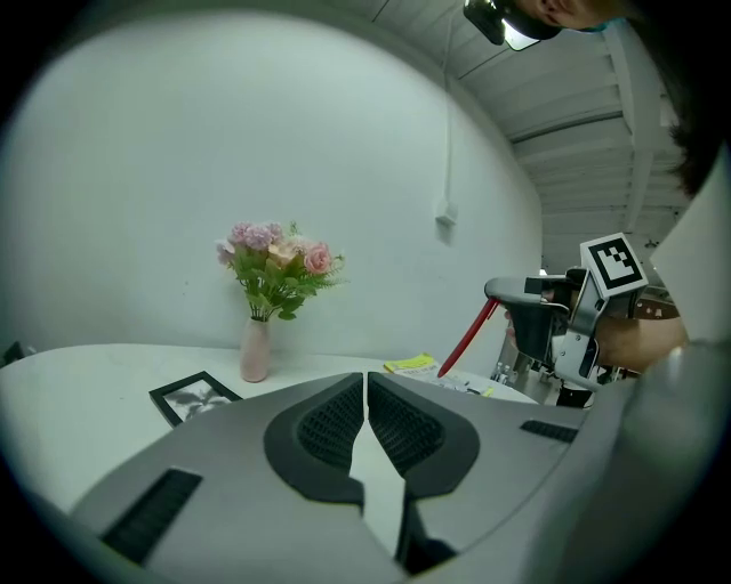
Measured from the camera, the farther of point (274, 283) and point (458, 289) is point (458, 289).
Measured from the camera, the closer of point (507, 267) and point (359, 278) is point (359, 278).
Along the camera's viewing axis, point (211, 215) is 12.7in out.
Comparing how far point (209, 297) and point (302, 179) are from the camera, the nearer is point (209, 297).
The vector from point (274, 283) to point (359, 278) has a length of 11.3in.
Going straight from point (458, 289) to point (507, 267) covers 26.5in.
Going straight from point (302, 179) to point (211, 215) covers 10.0in.
